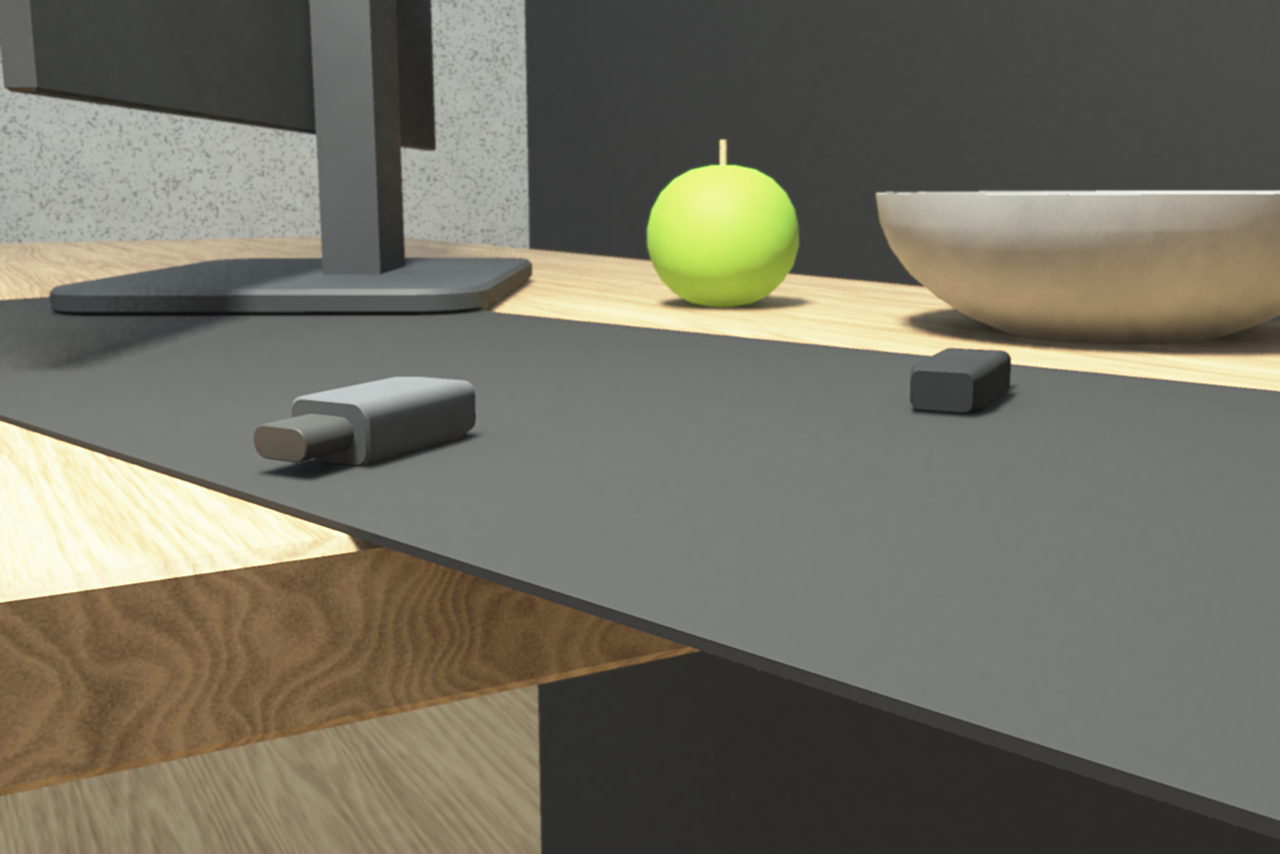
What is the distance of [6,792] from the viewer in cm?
16.8

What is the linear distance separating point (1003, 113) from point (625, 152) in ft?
1.60

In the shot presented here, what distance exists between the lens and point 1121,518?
0.614 feet

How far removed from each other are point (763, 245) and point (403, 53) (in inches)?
13.15

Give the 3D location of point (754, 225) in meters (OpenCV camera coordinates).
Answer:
(0.044, -0.077, 0.498)

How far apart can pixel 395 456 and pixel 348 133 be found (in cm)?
35.6

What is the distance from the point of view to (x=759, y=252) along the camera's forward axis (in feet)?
1.64

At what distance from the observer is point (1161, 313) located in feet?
1.24

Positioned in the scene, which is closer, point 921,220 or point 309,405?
point 309,405

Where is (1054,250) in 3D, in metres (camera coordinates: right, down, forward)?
(0.118, -0.050, 0.369)

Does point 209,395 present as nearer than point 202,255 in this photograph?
Yes

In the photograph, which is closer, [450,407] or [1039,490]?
[1039,490]

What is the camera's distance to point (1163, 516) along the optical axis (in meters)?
0.19

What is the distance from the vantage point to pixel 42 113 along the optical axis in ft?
7.80

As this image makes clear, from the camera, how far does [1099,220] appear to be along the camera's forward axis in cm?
35.9

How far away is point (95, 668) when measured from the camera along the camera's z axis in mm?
169

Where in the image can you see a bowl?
[1095, 260]
